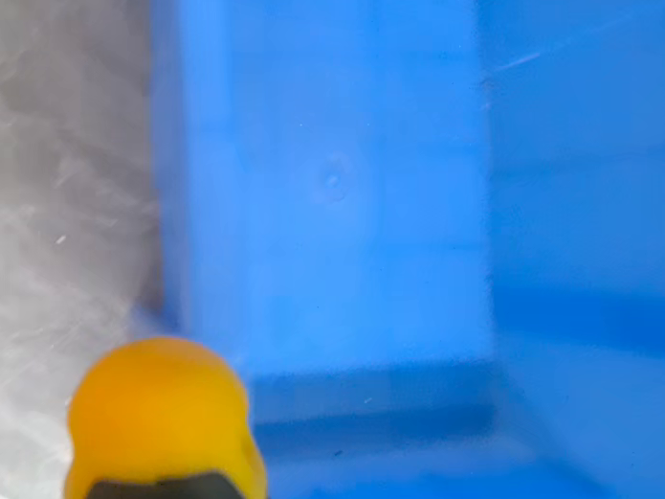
- point (409, 263) depth beyond point (57, 127): 50 mm
- point (262, 238) depth beyond point (220, 108): 109 mm
- point (554, 249) depth beyond point (26, 156): 47 mm
- real distance point (409, 263) to point (220, 108): 145 mm
- point (416, 389) z-depth: 259 mm
